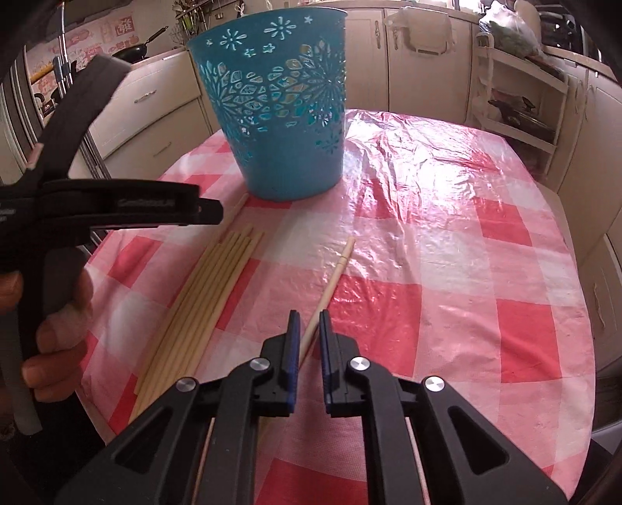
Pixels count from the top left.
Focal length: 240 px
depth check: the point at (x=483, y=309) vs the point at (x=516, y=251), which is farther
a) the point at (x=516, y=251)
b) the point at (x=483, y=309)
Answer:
a
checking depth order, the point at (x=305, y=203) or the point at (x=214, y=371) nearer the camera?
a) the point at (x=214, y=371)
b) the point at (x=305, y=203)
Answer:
a
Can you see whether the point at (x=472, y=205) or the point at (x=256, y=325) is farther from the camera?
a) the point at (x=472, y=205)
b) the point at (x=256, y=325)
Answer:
a
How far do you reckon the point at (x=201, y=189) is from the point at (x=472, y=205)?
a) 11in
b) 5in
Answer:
a
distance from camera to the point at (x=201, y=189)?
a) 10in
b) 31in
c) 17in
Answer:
a
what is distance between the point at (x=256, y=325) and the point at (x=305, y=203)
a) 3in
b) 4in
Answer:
b
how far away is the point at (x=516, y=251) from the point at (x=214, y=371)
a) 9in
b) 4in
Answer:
a
